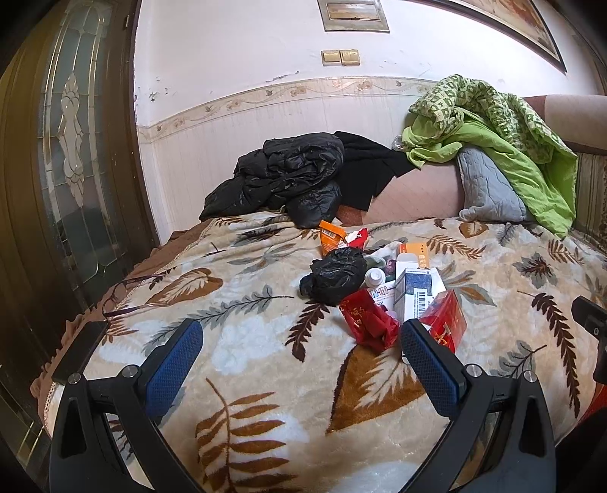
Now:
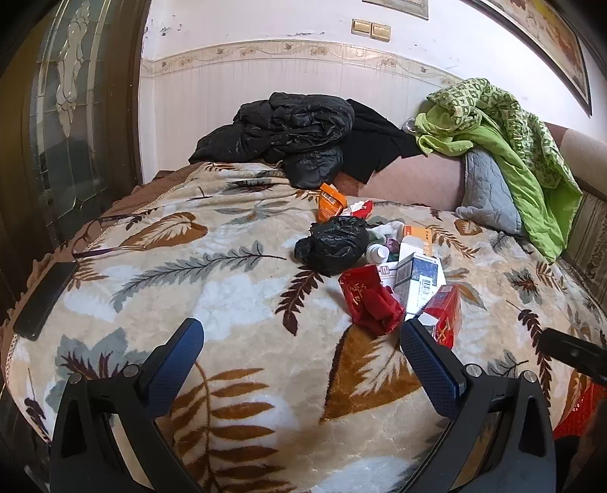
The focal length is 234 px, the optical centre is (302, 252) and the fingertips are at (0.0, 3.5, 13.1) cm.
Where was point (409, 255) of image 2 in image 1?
[402, 271]
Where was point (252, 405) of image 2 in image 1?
[265, 423]
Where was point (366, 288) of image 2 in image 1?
[363, 310]
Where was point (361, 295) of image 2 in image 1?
[361, 318]
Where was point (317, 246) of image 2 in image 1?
[318, 280]
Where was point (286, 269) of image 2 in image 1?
[295, 306]
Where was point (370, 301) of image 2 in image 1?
[368, 322]
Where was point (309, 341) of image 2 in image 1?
[315, 365]
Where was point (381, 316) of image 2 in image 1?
[378, 333]
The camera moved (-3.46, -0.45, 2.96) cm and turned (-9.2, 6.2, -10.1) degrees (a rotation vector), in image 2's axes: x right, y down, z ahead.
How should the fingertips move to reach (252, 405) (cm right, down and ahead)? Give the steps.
Match in image 1: (265, 423)
Lens distortion: too large to triangulate
Depth by eye ≈ 14.6 cm
Right of the camera ≈ -3.8 cm
Down from the camera ≈ 11.6 cm
From the fingertips = (right, down, depth) − fingertips = (-3.8, 11.6, 14.6) − (0.0, 3.5, 13.1) = (-3.8, 8.1, 1.5) cm
Would closing now pinch that exact spot? no
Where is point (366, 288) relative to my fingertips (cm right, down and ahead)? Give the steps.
Match in image 1: (363, 310)
Lens distortion: small
Corrected for the turn = (363, 310) rotated by (9.2, -6.2, 10.1) degrees = (328, 278)
Parallax in x = 328 − 366 = -38 px
Pixels from centre = 328 − 302 = 26 px
Depth = (focal length × move right − pixels from centre × move ahead) ÷ parallax = (234 × (-3.46) − 26 × 2.96) ÷ (-38) = (-809.64 − 76.96) ÷ (-38) = -886.6 ÷ (-38) = 23.3 cm
Right of the camera ≈ 6.6 cm
Down from the camera ≈ 3.7 cm
From the fingertips = (right, down, depth) − fingertips = (6.6, 3.7, 23.3) − (0.0, 3.5, 13.1) = (6.6, 0.2, 10.2) cm
Would closing now pinch that exact spot? no
